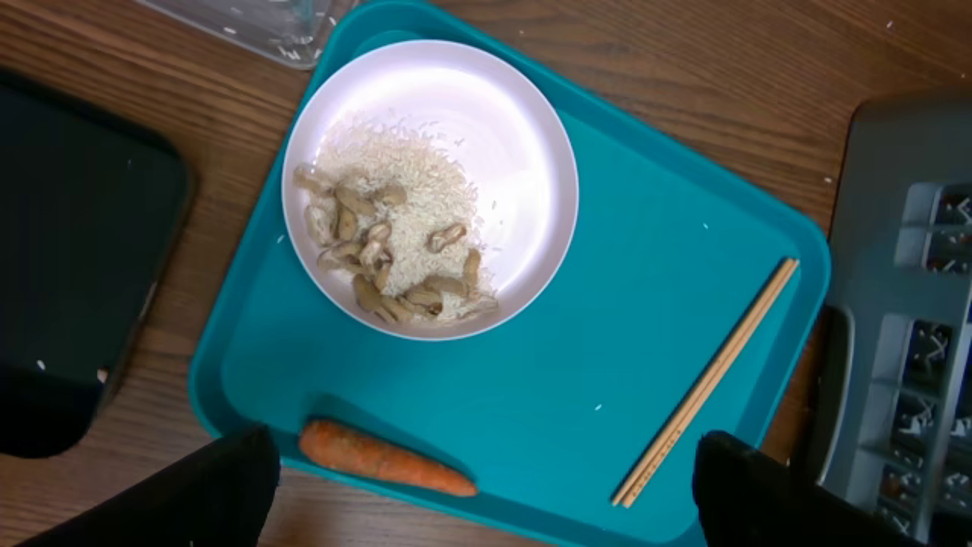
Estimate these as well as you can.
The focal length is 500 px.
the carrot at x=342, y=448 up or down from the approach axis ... down
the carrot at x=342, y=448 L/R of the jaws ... left
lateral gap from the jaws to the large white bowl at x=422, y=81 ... 0.041 m to the left
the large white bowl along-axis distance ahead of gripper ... 0.263 m
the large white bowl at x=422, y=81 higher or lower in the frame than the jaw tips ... higher
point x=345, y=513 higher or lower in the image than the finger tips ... lower
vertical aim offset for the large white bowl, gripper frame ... 0.045 m up
